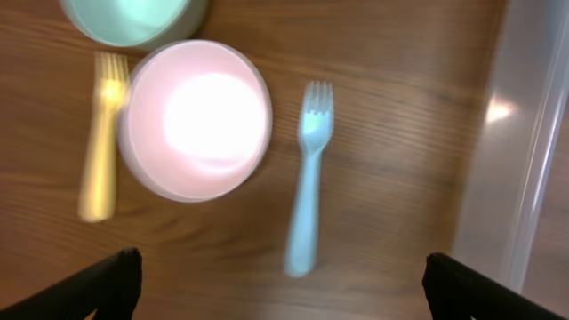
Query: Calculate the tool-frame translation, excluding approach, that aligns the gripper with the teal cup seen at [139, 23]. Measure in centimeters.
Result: left: 13.9 centimeters and up: 7.0 centimeters
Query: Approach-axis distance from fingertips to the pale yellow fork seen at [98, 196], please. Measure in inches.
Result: approx. 6.6 inches
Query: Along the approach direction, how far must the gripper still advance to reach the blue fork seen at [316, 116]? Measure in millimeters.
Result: approx. 161 millimeters
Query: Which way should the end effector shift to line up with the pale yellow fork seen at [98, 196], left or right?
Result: left
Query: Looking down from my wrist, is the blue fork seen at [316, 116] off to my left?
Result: no
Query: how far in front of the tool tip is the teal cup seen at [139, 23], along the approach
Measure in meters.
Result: approx. 0.230 meters
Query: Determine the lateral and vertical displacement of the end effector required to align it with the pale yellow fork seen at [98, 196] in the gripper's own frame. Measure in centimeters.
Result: left: 18.4 centimeters and down: 8.3 centimeters
